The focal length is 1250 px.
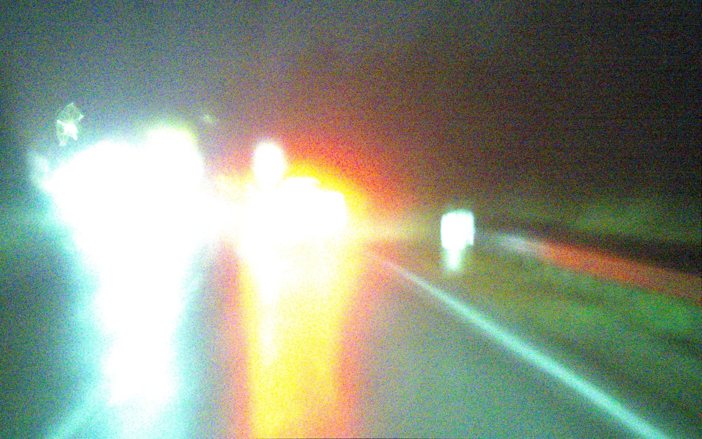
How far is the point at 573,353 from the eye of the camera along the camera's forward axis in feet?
40.6

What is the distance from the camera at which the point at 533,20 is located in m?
33.1

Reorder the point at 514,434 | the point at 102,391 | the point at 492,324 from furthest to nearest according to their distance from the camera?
the point at 492,324 > the point at 102,391 > the point at 514,434

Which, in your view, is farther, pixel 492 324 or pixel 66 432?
pixel 492 324

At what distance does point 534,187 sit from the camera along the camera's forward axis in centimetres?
4019

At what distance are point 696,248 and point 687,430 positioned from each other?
1479 cm

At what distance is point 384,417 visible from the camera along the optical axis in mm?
8399

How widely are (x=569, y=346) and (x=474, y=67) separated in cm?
3587

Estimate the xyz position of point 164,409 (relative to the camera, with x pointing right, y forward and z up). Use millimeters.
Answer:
(-1301, 8844, -1363)

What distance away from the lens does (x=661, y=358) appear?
12.7m

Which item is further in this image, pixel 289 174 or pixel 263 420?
pixel 289 174

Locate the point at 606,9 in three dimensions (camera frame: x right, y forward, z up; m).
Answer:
(6.20, 30.09, 4.90)

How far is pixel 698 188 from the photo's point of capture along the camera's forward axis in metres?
25.7

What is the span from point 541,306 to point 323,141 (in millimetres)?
62773

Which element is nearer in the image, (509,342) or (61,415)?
(61,415)

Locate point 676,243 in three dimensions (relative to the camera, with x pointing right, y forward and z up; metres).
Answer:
(6.00, 22.97, -0.51)

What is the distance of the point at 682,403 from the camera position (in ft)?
31.3

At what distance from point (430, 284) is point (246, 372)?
10.8 m

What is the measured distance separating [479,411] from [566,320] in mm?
6436

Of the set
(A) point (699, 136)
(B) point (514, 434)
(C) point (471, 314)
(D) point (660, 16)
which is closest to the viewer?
(B) point (514, 434)

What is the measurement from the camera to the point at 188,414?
28.2 ft

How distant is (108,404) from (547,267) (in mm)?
14691

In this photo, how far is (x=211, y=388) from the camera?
32.1 feet
